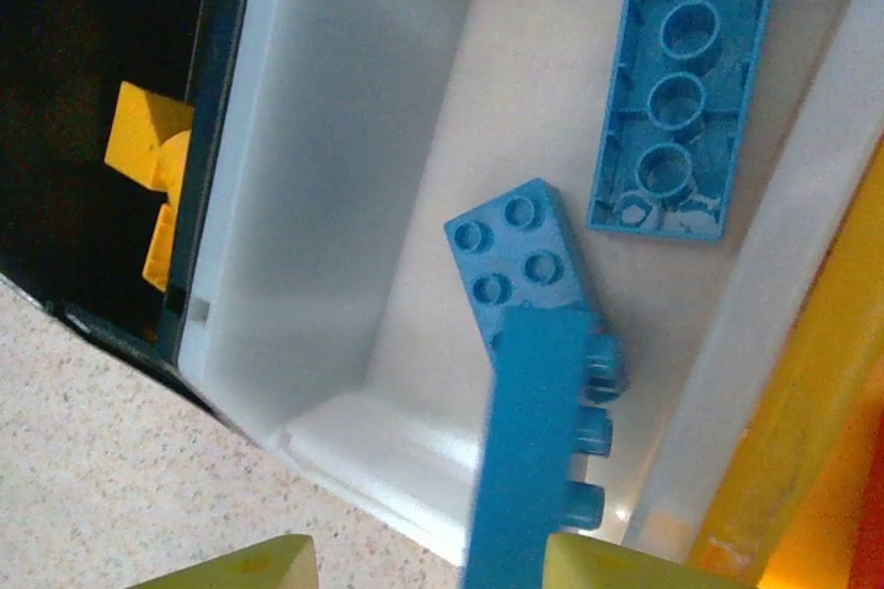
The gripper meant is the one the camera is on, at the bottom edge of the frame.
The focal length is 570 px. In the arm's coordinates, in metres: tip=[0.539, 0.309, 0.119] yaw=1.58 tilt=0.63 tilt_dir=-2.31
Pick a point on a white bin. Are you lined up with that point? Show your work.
White bin: pixel (317, 214)
Where the gripper would land if lowered straight down: (497, 507)
Offset right in the image ≈ -0.058 m
Offset up in the image ≈ 0.069 m
Image right, in the arm's axes = (cos(yaw), sin(yaw)) = (cos(1.58), sin(1.58)) = (-0.009, 1.000)
Image up, in the arm's axes = (-sin(yaw), cos(yaw)) = (-1.000, -0.009)
Move = offset right * image right + offset up * image up = -0.058 * (-0.009, 1.000) + 0.069 * (-1.000, -0.009) = (-0.068, -0.059) m
Target = tip + move = (0.539, 0.309) + (-0.068, -0.059) = (0.471, 0.250) m
Distance to move = sqrt((-0.068)^2 + (-0.059)^2) = 0.090 m
Lined up (within 0.02 m)? 0.090 >= 0.02, so no
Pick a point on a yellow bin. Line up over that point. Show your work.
Yellow bin: pixel (797, 418)
Where the gripper would land if lowered straight down: (497, 507)
Offset right in the image ≈ 0.051 m
Offset up in the image ≈ 0.025 m
Image right, in the arm's axes = (cos(yaw), sin(yaw)) = (cos(1.58), sin(1.58)) = (-0.009, 1.000)
Image up, in the arm's axes = (-sin(yaw), cos(yaw)) = (-1.000, -0.009)
Move = offset right * image right + offset up * image up = 0.051 * (-0.009, 1.000) + 0.025 * (-1.000, -0.009) = (-0.025, 0.051) m
Target = tip + move = (0.539, 0.309) + (-0.025, 0.051) = (0.514, 0.360) m
Distance to move = sqrt((-0.025)^2 + 0.051^2) = 0.057 m
Lined up already (within 0.02 m)? 0.057 >= 0.02, so no
